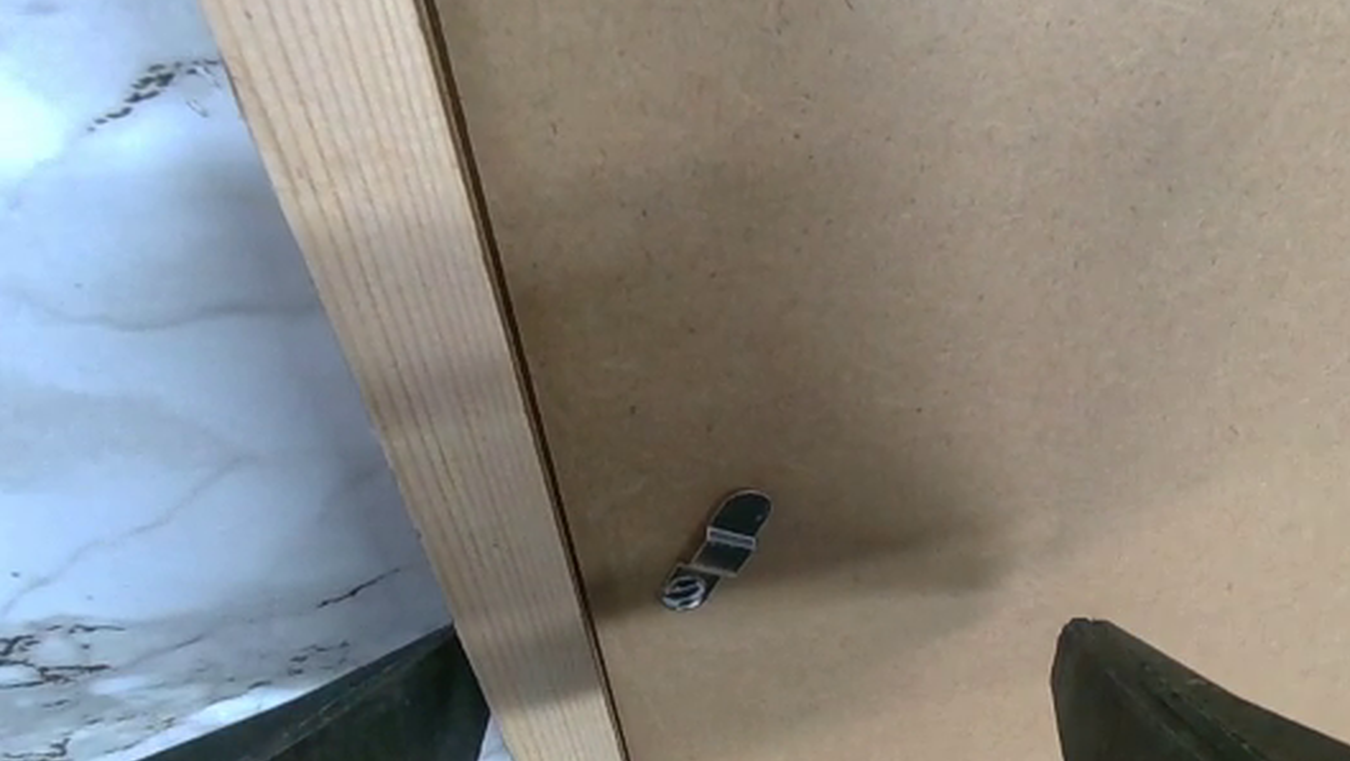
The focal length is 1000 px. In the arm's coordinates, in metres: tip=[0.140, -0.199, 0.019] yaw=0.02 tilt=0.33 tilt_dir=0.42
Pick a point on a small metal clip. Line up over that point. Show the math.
Small metal clip: at (738, 519)
Going straight down, the gripper lands at: (763, 618)
Error right in the image: about -0.004 m
Error up in the image: about 0.023 m
Image right, in the arm's axes = (cos(yaw), sin(yaw)) = (cos(0.02), sin(0.02)) = (1.000, 0.020)
Image up, in the arm's axes = (-sin(yaw), cos(yaw)) = (-0.020, 1.000)
Move = error right * image right + error up * image up = -0.004 * (1.000, 0.020) + 0.023 * (-0.020, 1.000) = (-0.004, 0.023) m
New position = tip + move = (0.140, -0.199) + (-0.004, 0.023) = (0.136, -0.176) m
Distance to move = sqrt((-0.004)^2 + 0.023^2) = 0.023 m
Lined up before the move (within 0.02 m)? 0.023 >= 0.02, so no
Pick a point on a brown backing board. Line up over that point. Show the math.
Brown backing board: at (1142, 261)
Going straight down, the gripper lands at: (763, 618)
Error right in the image: about 0.052 m
Error up in the image: about 0.052 m
Image right, in the arm's axes = (cos(yaw), sin(yaw)) = (cos(0.02), sin(0.02)) = (1.000, 0.020)
Image up, in the arm's axes = (-sin(yaw), cos(yaw)) = (-0.020, 1.000)
Move = error right * image right + error up * image up = 0.052 * (1.000, 0.020) + 0.052 * (-0.020, 1.000) = (0.051, 0.053) m
New position = tip + move = (0.140, -0.199) + (0.051, 0.053) = (0.191, -0.146) m
Distance to move = sqrt(0.051^2 + 0.053^2) = 0.074 m
Lined up before the move (within 0.02 m)? 0.074 >= 0.02, so no
